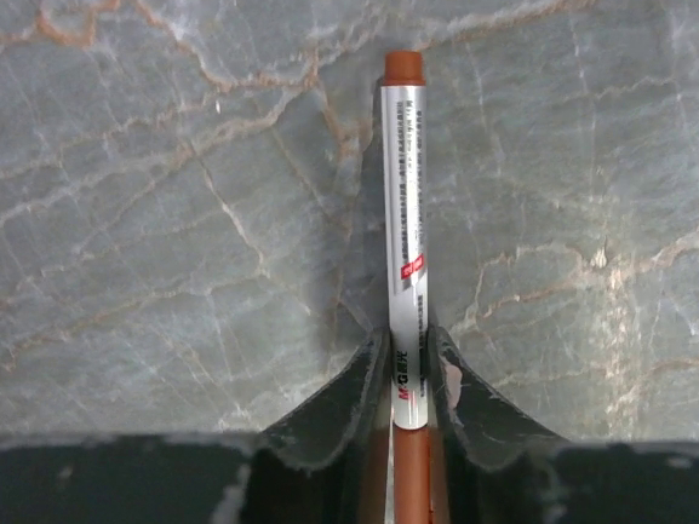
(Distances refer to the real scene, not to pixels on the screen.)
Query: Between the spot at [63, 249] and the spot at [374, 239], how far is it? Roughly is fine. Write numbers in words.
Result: Three inches.
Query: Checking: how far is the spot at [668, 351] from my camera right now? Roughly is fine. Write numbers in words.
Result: Six inches.
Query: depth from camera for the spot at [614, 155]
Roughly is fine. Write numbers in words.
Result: Five inches.
